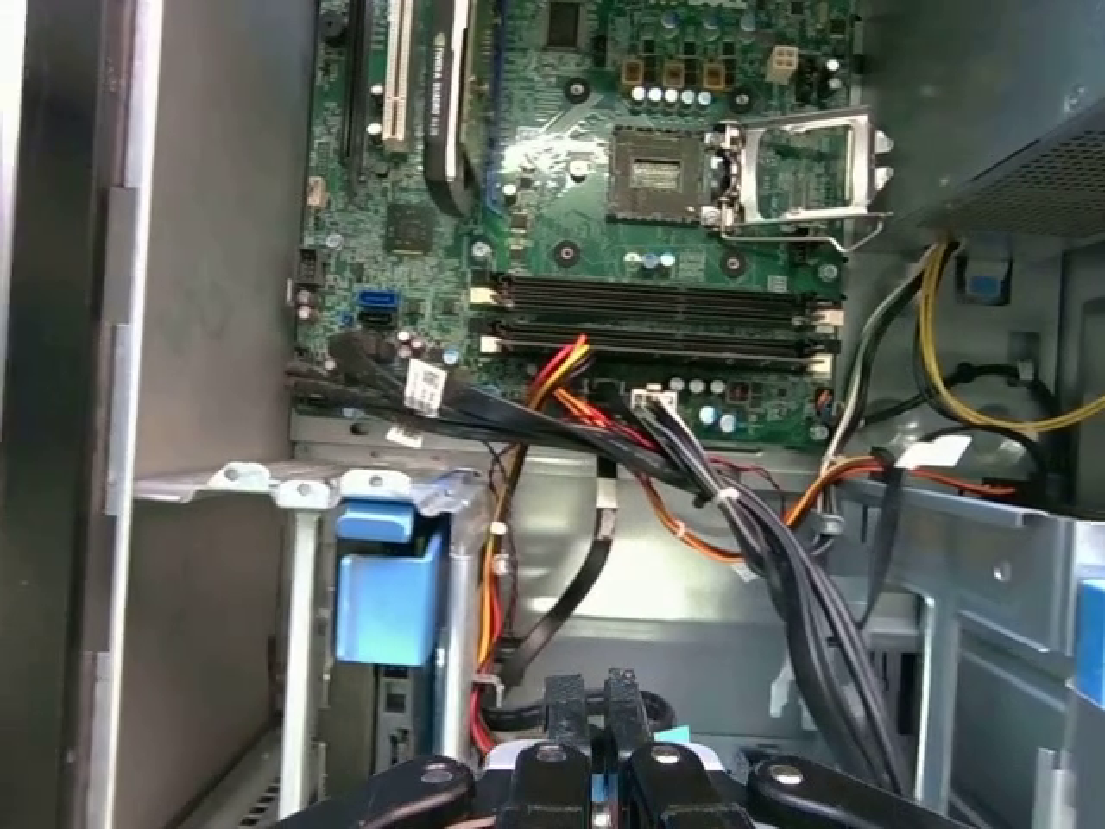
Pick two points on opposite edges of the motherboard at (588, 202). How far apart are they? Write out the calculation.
True size ~ 24.0 cm
Edge pixels: (310, 174), (852, 230)
Apparent size = sqrt((852 - 310)**2 + (230 - 174)**2) = 545 px
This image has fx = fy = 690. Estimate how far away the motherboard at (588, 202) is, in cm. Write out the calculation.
Depth = focal length * true size / apparent size = 690 * 24.0 / 545 = 30.4 cm
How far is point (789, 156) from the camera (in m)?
0.30
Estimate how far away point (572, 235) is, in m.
0.31
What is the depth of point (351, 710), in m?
0.17
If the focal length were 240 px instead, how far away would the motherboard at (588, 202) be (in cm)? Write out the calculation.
Depth = focal length * true size / apparent size = 240 * 24.0 / 545 = 10.6 cm
